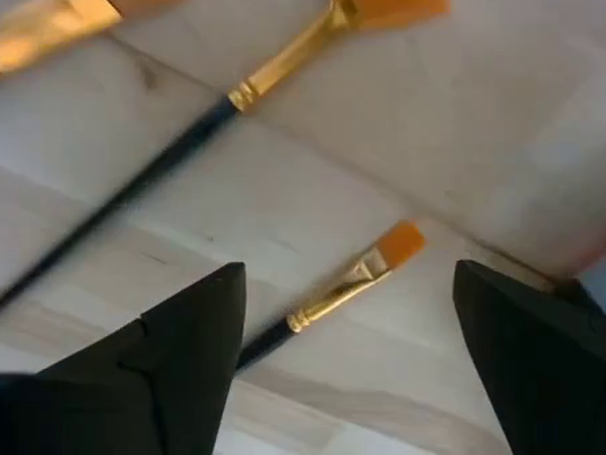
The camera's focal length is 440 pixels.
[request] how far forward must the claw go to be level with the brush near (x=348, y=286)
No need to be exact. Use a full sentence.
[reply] Ignoring sideways offset, the brush near (x=348, y=286) is ahead of the fingertips along the approach axis by 12 mm.
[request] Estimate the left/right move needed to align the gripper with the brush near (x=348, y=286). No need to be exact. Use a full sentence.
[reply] The side-to-side move that centers the gripper on the brush near (x=348, y=286) is 2 mm left.
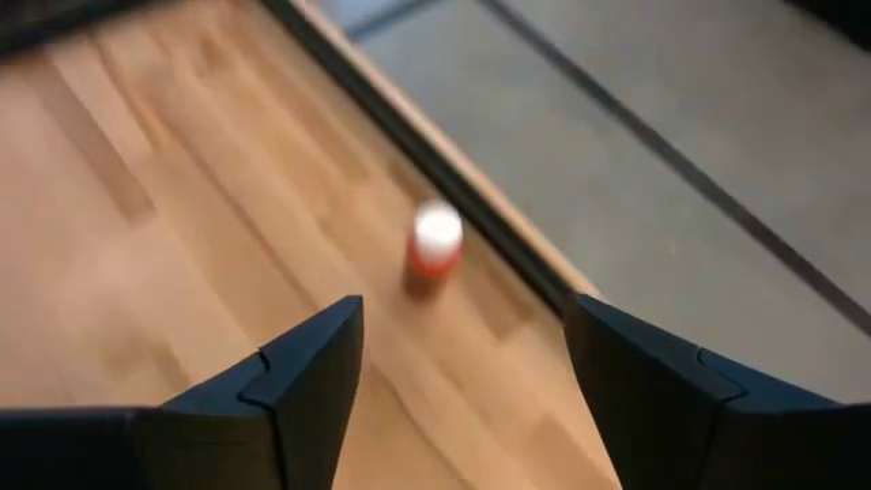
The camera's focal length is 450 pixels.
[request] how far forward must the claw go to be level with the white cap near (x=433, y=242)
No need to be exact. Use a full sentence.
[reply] Ignoring sideways offset, the white cap near (x=433, y=242) is ahead of the fingertips along the approach axis by 135 mm.
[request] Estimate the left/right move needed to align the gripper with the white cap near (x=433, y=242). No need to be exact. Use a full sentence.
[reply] The side-to-side move that centers the gripper on the white cap near (x=433, y=242) is 10 mm left.
